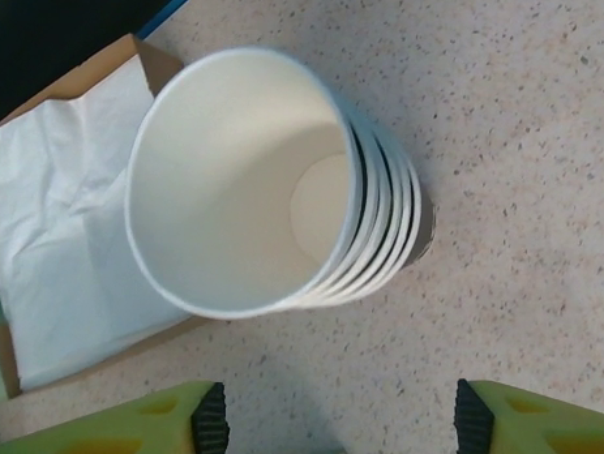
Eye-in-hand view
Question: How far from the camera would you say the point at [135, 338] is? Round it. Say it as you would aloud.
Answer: Thirty-six centimetres.

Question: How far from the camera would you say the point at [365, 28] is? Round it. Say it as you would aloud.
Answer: Thirty-five centimetres.

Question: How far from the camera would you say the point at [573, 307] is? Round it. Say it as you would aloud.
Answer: Twenty-nine centimetres.

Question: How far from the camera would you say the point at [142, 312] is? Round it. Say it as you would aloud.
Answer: Thirty-six centimetres.

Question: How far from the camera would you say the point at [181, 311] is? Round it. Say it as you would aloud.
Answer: Thirty-four centimetres.

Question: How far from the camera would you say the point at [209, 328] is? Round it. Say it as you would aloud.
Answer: Thirty-nine centimetres.

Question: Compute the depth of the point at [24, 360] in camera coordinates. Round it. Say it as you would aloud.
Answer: Forty-one centimetres.

